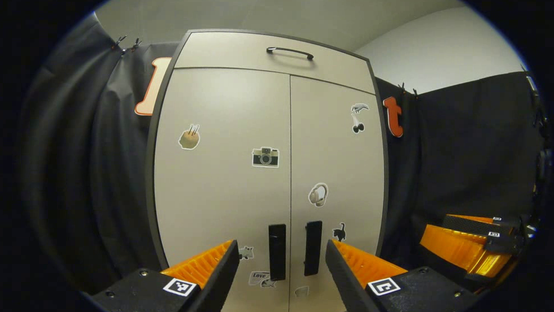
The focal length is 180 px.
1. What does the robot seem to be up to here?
It seems to be reaching toward the handles of a closed cabinet, perhaps to open its doors.
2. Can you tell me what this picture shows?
A pale cabinet with two doors, a drawer on top and stickers on its front stands between black curtains, with orange gripper fingers in the foreground.
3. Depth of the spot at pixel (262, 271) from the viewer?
approximately 28.5 centimeters
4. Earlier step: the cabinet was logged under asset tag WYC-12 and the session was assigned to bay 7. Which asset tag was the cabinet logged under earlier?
WYC-12
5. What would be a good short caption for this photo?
Orange grippers facing a stickered cabinet
